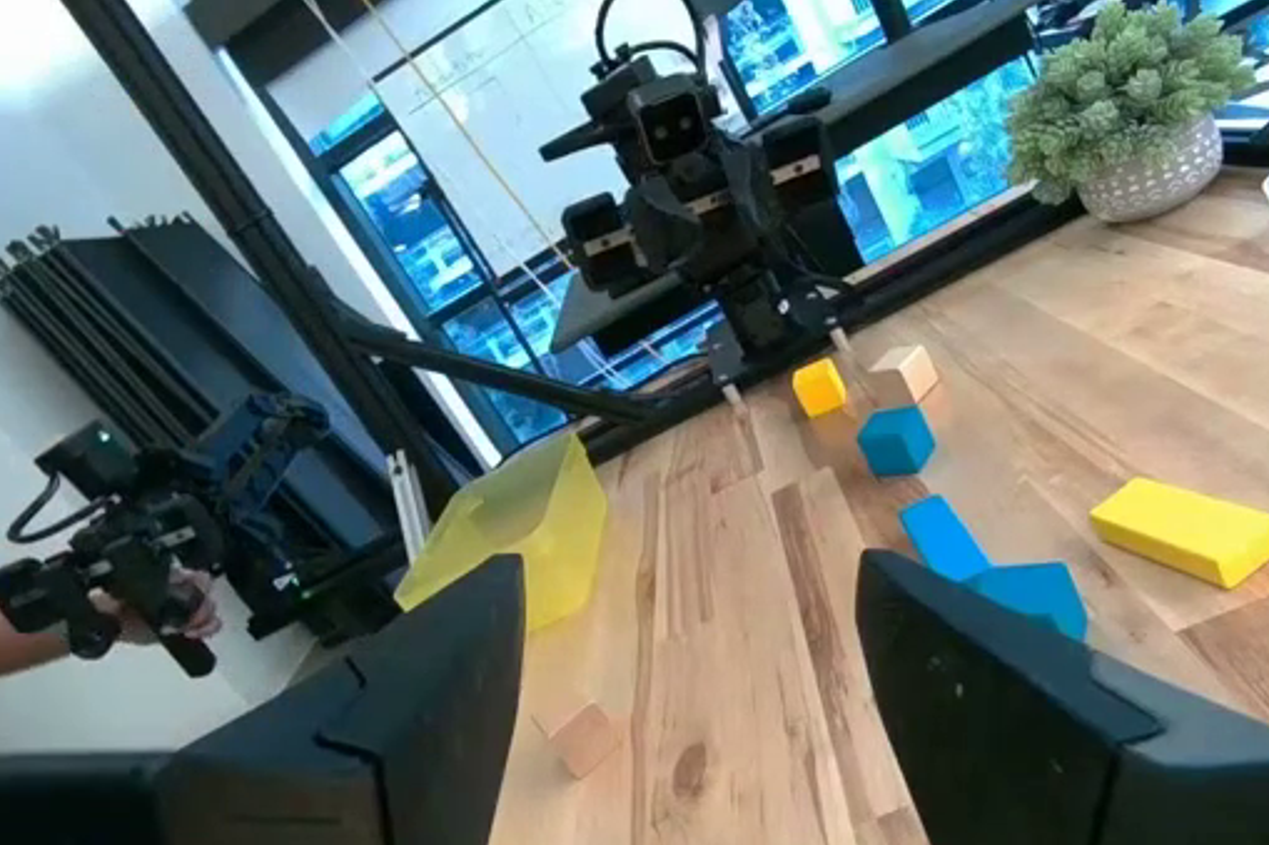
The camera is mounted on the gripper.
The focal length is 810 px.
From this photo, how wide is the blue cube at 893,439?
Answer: The breadth of the blue cube at 893,439 is about 4.0cm.
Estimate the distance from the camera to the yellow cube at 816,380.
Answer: The yellow cube at 816,380 has a depth from the camera of 61.1cm.
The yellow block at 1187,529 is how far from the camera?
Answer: The distance between the camera and the yellow block at 1187,529 comes out to 30.8cm.
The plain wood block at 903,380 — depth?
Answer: The distance from the camera to the plain wood block at 903,380 is 54.5cm.
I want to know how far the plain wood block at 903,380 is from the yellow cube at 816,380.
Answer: From the plain wood block at 903,380 to the yellow cube at 816,380 it is 7.9cm.
